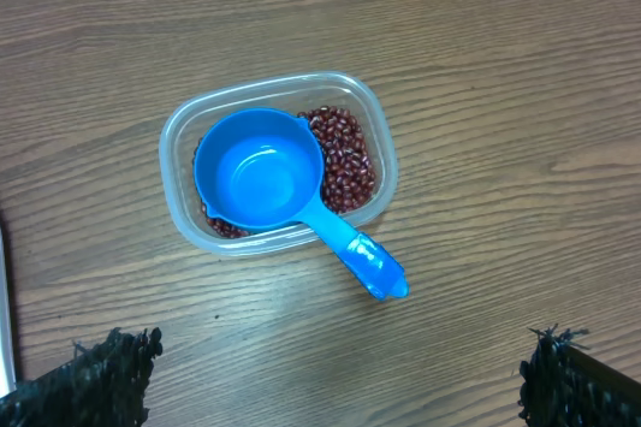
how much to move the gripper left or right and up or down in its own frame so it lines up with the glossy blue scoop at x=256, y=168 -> 2.7in to the left and 0.9in down
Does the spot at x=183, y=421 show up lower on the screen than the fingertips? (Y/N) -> Y
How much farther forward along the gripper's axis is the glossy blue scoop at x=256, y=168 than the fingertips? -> 8.7in
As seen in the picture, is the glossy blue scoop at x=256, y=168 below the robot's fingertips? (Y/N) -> N
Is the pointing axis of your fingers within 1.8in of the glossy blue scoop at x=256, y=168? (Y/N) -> N
